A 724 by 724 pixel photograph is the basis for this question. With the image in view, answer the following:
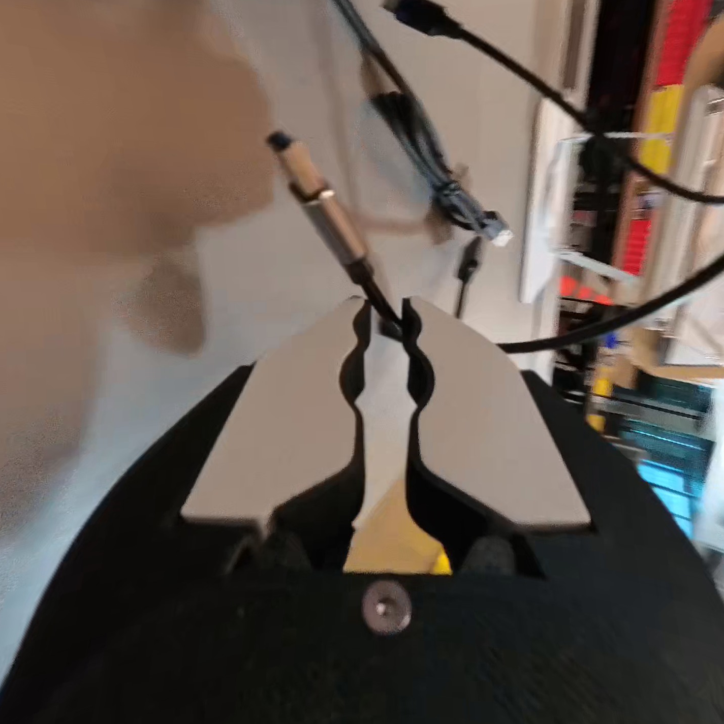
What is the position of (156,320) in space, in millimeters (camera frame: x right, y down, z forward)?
(-57, -13, 117)

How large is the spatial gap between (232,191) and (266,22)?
53mm

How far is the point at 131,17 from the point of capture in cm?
9.2

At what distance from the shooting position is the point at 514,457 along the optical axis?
0.247ft

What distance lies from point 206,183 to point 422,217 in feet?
0.461

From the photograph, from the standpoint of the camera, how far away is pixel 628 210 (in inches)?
55.91

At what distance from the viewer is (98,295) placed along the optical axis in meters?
0.104

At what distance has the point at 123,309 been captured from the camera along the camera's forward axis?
0.109 m

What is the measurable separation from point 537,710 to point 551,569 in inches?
0.72

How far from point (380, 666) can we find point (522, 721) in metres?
0.015

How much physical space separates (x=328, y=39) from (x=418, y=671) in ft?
0.586

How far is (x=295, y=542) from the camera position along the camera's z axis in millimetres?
64

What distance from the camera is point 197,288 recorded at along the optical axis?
0.125m

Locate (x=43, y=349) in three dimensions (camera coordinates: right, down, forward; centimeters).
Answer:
(-7.1, -0.4, 9.8)

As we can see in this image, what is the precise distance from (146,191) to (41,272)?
0.102 ft

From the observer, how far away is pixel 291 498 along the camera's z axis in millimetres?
70

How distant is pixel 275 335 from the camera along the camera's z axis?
0.155 meters

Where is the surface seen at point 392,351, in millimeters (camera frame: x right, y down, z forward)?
(18, -8, 235)
